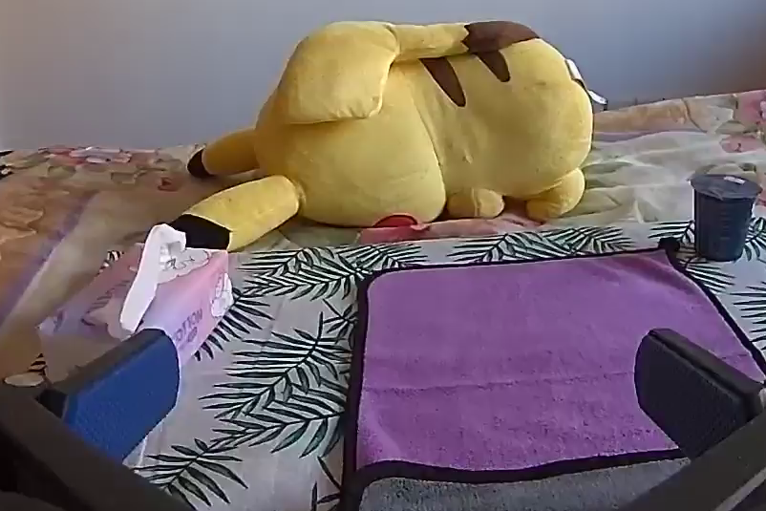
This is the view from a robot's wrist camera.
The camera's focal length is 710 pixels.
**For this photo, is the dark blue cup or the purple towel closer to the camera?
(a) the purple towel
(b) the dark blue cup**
(a)

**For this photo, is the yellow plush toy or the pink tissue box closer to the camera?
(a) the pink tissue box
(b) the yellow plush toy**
(a)

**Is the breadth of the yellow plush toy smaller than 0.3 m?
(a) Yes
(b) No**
(a)

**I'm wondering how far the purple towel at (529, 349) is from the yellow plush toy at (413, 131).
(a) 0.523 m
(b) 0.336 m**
(b)

